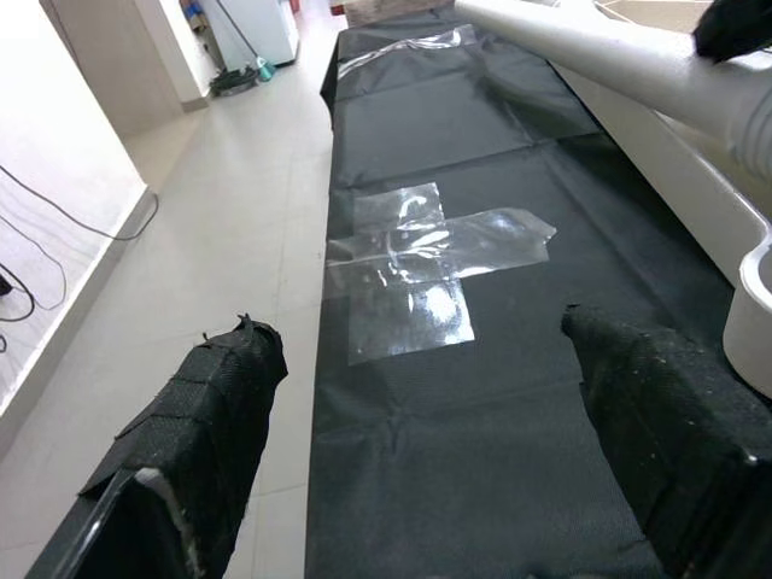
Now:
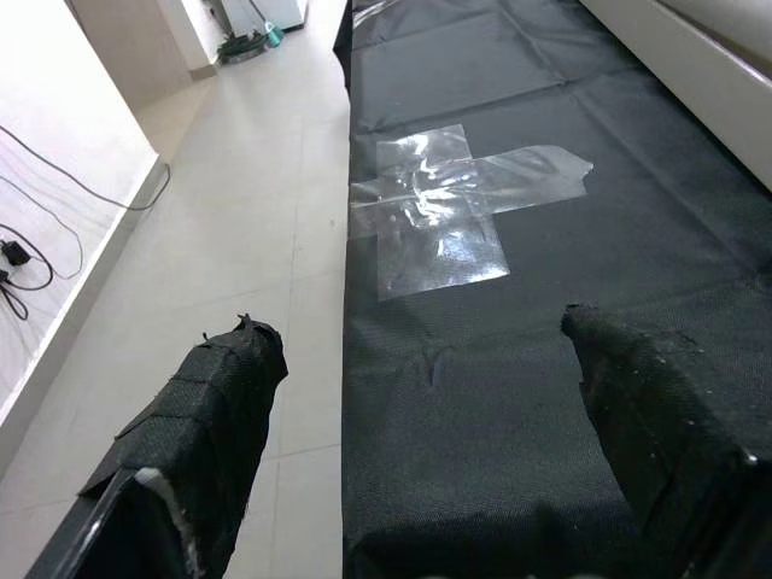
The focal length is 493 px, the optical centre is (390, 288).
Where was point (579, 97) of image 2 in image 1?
[547, 160]
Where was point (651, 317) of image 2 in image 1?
hidden
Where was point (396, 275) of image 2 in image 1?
[366, 338]
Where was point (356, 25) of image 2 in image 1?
[340, 76]
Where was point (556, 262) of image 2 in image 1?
[518, 329]
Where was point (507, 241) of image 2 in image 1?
[472, 306]
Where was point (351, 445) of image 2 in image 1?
[316, 515]
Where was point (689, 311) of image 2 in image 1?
hidden
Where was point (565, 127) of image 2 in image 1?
[532, 190]
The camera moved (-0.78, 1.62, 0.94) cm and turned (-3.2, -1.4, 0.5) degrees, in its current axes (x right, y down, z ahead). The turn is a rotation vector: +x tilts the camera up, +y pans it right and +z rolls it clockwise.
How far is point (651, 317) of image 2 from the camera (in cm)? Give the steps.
Same point in image 1: hidden, so can't triangulate
Depth by eye ≈ 17.3 cm
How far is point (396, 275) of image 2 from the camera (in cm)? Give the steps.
Same point in image 1: (366, 338)
Lens distortion: small
Corrected for the turn = (366, 338) rotated by (3.2, 1.4, -0.5) degrees = (378, 310)
Shift in y = 310 - 275 = 35 px
Pixels from centre = 310 - 288 = 22 px
Depth = (focal length × move down - pixels from centre × move ahead) / shift = (493 × 1.62 - 22 × 0.94) / 35 = (798.66 - 20.68) / 35 = 777.98 / 35 = 22.2 cm
